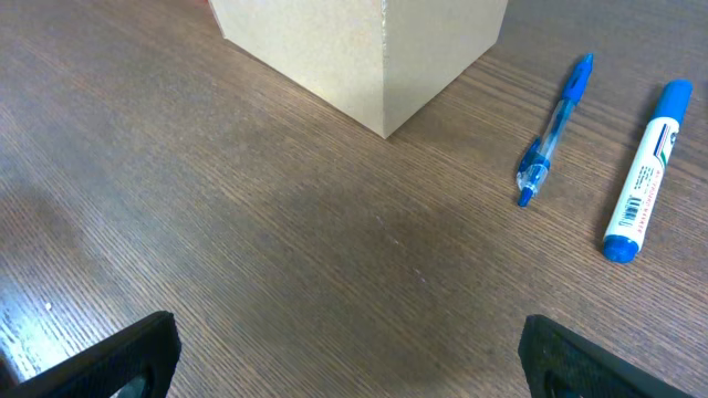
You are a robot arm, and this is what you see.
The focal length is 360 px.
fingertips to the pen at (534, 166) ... 17.0 centimetres
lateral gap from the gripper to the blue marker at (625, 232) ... 13.7 centimetres right
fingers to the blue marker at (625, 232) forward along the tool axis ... 8.4 centimetres
